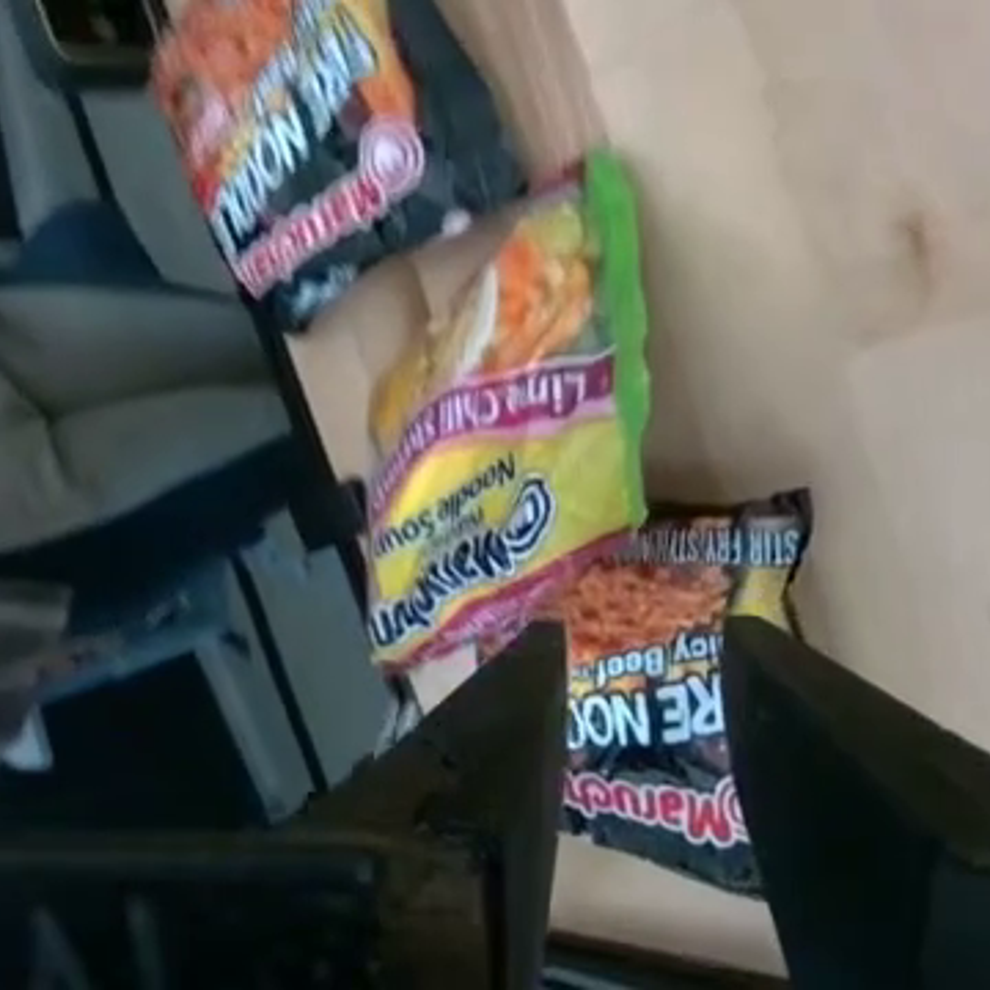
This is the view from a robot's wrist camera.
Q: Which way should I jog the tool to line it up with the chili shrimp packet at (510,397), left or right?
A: left
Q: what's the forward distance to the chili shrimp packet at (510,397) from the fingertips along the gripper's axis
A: 133mm
